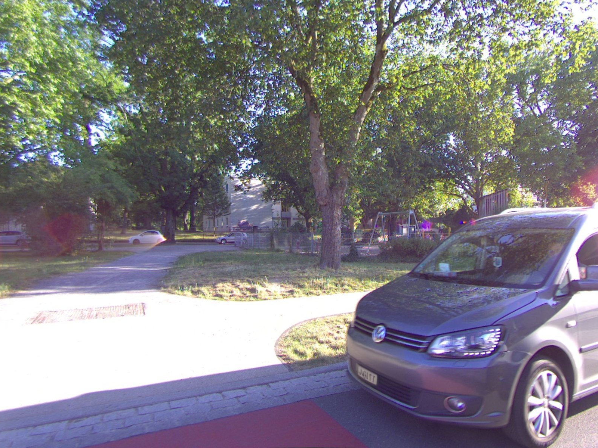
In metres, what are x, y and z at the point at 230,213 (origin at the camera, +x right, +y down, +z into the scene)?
(-11.39, -1.73, 62.43)

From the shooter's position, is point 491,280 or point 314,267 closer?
point 491,280

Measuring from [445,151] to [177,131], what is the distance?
31.1 m

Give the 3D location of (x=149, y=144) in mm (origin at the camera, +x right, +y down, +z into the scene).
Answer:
(-4266, -2188, 10727)

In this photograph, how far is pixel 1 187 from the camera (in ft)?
49.9

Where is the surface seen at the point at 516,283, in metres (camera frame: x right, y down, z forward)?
(1.88, 0.50, 3.10)

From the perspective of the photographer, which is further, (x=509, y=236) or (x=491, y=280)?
(x=509, y=236)

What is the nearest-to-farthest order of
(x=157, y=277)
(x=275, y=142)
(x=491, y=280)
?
1. (x=491, y=280)
2. (x=157, y=277)
3. (x=275, y=142)

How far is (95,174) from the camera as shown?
18.8m

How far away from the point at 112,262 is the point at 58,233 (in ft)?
17.8

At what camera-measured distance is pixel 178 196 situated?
28831mm

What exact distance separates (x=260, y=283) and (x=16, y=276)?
562 centimetres

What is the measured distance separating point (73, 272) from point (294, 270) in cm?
599

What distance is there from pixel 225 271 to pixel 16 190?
11778mm

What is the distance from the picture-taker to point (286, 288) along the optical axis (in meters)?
8.52

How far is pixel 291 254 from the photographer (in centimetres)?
1538

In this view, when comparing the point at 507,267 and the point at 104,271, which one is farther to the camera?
the point at 104,271

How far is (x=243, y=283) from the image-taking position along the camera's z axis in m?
8.47

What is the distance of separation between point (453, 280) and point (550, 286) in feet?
2.84

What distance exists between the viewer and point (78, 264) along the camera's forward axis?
11.9 meters

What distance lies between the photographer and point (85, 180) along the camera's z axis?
61.4 ft

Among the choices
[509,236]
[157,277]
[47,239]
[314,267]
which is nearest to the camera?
[509,236]

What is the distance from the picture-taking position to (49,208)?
50.5 ft
